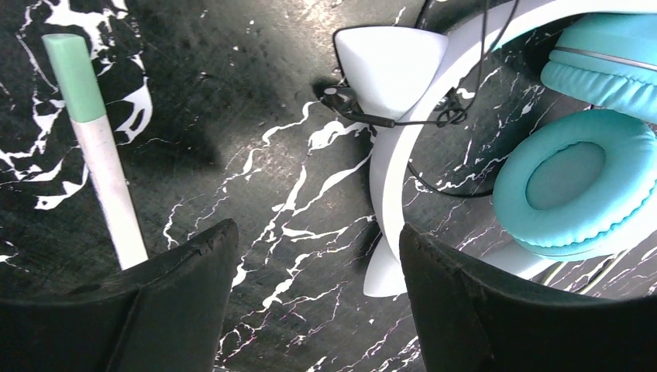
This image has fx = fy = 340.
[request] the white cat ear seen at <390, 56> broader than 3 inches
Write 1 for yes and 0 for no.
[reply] 0
